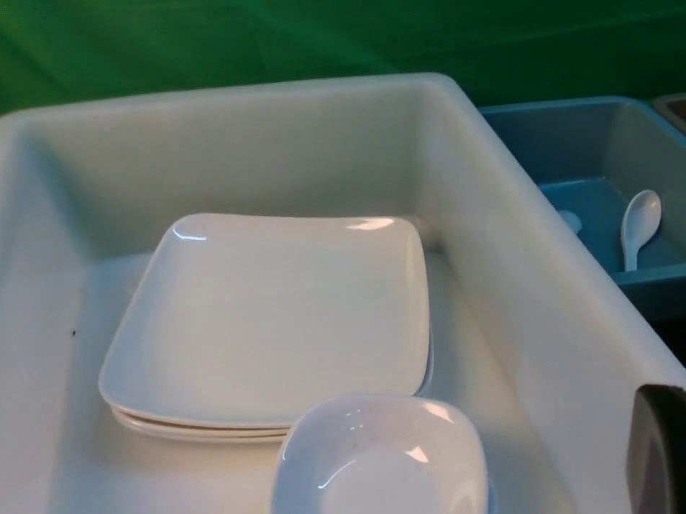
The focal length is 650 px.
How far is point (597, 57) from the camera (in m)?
0.744
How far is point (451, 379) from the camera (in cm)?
52.2
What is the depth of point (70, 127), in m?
0.558
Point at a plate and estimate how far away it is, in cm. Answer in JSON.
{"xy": [275, 316], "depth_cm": 54.9}
